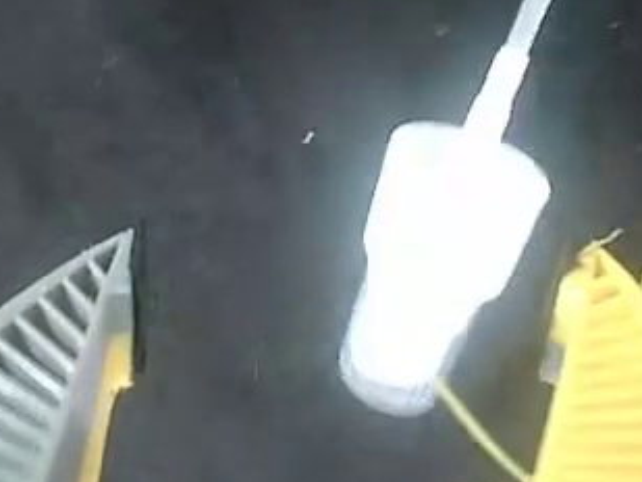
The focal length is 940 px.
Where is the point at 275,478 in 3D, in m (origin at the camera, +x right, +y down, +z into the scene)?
(-0.009, 0.044, 0.183)

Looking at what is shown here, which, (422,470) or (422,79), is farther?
(422,470)

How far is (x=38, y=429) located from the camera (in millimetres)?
96

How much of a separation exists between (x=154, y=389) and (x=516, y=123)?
0.08 metres

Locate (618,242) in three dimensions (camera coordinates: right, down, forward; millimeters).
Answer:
(45, 0, 150)

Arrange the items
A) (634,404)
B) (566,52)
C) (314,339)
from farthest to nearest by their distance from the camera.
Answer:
(314,339) > (566,52) > (634,404)

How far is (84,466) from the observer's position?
0.344 feet

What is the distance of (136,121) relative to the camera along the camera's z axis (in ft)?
0.49

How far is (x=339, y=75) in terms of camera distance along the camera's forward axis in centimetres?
14.2

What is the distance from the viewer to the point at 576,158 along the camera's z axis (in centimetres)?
14.4

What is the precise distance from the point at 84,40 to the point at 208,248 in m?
0.04

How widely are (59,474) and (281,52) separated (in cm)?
7.2

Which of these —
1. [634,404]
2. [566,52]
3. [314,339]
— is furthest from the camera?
[314,339]

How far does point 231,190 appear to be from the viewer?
0.15 metres

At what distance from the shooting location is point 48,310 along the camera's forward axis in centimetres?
11.3

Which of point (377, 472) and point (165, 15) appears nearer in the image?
point (165, 15)

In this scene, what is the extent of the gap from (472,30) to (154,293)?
0.07 meters

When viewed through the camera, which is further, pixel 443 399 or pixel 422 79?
pixel 443 399

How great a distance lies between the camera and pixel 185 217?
6.17 inches

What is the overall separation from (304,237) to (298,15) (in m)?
0.04

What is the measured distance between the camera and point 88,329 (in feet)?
0.36

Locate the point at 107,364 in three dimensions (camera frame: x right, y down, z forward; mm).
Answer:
(-26, 15, 114)

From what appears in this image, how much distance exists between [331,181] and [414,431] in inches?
1.98
